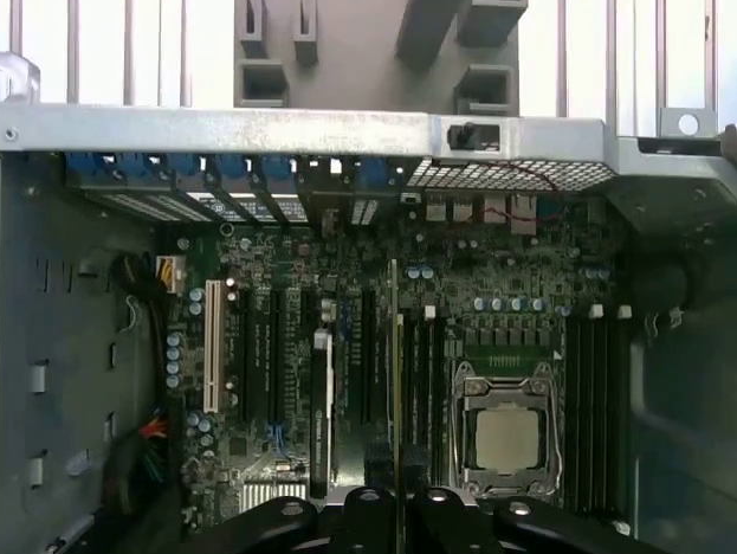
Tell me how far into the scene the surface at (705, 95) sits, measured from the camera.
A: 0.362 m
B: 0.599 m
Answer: A
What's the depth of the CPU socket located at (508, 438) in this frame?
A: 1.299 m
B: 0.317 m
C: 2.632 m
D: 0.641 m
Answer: B
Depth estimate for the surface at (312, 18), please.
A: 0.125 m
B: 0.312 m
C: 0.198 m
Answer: B
